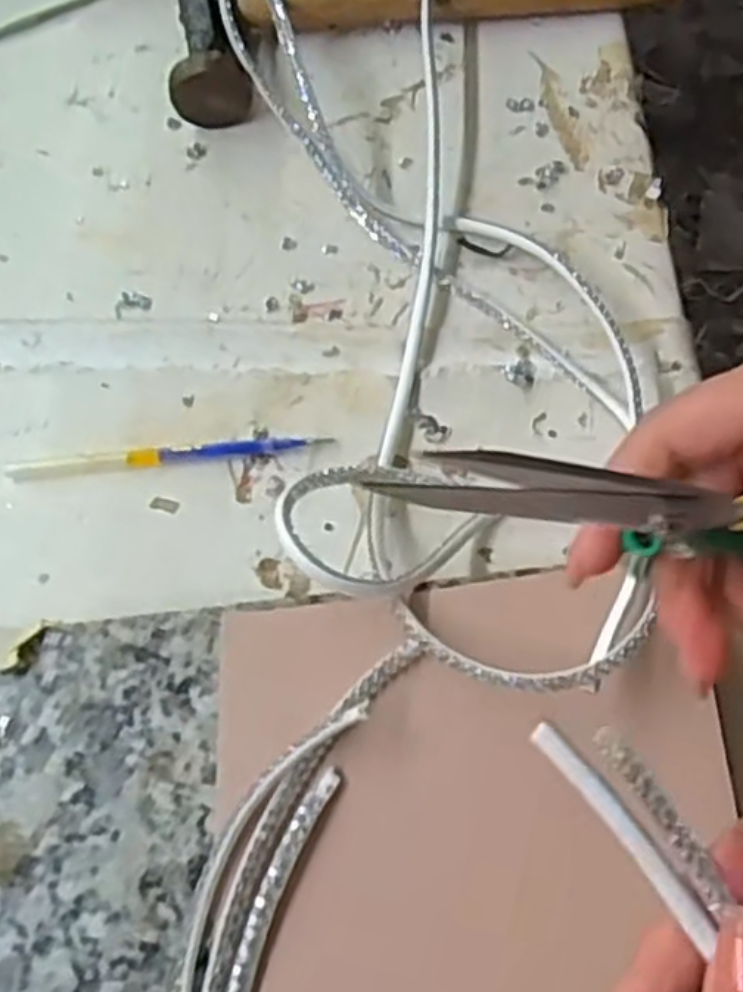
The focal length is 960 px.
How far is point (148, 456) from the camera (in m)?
0.367
